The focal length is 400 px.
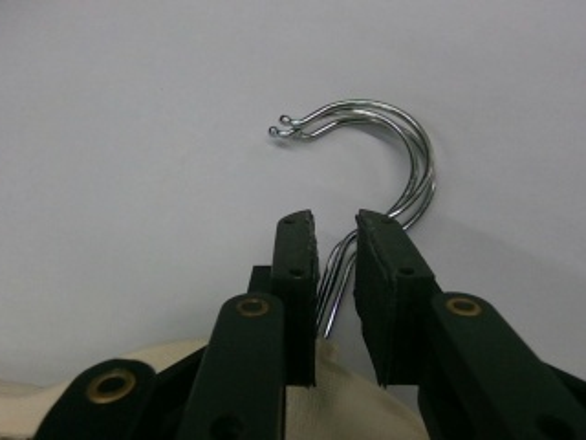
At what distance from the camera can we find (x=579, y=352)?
10.2 cm

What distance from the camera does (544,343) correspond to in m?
0.104

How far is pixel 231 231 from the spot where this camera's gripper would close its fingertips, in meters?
0.037

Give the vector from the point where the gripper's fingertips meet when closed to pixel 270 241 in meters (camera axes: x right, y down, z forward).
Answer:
(-0.019, 0.000, 0.016)

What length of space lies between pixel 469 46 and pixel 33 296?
0.177 m

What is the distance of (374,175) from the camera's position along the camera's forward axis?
13.1 centimetres

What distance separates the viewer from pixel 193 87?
0.159 m

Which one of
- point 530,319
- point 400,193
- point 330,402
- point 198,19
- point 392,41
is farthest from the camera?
point 198,19

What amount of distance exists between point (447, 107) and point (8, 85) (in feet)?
0.608

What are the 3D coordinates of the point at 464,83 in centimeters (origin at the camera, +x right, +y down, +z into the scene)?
(6.1, -4.8, 13.9)

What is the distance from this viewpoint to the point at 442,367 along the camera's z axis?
6.2 centimetres

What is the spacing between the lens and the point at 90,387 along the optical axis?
0.180ft

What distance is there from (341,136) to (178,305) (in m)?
0.078

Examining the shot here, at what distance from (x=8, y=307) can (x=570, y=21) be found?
8.73 inches

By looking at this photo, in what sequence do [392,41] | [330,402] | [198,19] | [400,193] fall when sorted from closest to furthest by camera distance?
[330,402], [400,193], [392,41], [198,19]

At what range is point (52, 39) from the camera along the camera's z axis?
18.5 cm

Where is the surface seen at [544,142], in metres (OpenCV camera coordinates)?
(0.081, -0.025, 0.126)

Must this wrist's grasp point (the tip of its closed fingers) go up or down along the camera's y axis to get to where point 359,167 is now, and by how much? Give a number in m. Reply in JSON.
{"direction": "up", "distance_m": 0.024}

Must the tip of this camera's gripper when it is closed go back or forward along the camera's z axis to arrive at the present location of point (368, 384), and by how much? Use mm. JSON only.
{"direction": "back", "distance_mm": 26}

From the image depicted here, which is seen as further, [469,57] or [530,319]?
[469,57]

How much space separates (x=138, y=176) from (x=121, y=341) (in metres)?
0.058

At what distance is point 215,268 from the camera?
0.418 ft

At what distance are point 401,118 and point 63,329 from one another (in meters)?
0.132

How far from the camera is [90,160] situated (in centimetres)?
15.3

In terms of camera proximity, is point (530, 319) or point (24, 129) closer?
point (530, 319)

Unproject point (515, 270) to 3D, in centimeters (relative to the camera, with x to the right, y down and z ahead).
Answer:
(6.4, 1.4, 11.2)
